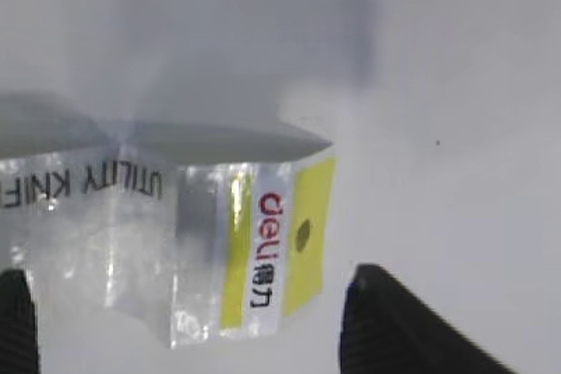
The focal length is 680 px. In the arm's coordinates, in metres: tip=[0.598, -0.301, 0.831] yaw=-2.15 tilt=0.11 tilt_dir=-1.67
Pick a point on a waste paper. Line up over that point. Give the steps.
Waste paper: at (78, 235)
Spot straight below the gripper: (174, 234)
Offset right in the picture ≈ -0.020 m
Offset up in the picture ≈ -0.006 m
Picture right, in the arm's axes = (cos(yaw), sin(yaw)) = (cos(-2.15), sin(-2.15)) = (-0.547, -0.837)
Picture up, in the arm's axes = (-sin(yaw), cos(yaw)) = (0.837, -0.547)
Move = offset right × picture right + offset up × picture up = -0.020 × (-0.547, -0.837) + (-0.006) × (0.837, -0.547) = (0.006, 0.020) m
New position = tip + move = (0.598, -0.301) + (0.006, 0.020) = (0.604, -0.281) m
Distance to move = √(0.006² + 0.020²) = 0.021 m
Lined up to begin with (within 0.02 m)? 0.021 ≥ 0.02, so no
